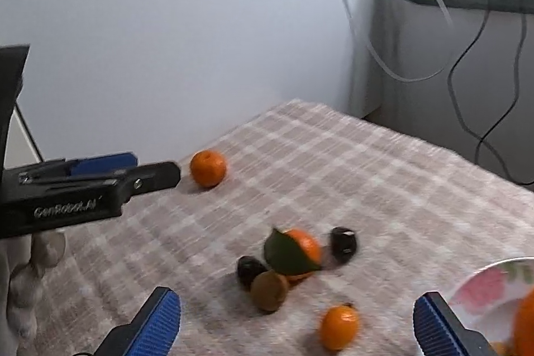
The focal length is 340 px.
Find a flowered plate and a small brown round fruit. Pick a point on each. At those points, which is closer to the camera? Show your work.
Flowered plate: pixel (485, 302), depth ≈ 19.1 cm
Small brown round fruit: pixel (271, 286), depth ≈ 22.9 cm
Compare the depths: 19.1 < 22.9
Closer to the camera: flowered plate
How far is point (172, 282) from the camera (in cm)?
26.0
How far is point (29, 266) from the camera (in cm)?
17.2
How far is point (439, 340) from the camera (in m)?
0.09
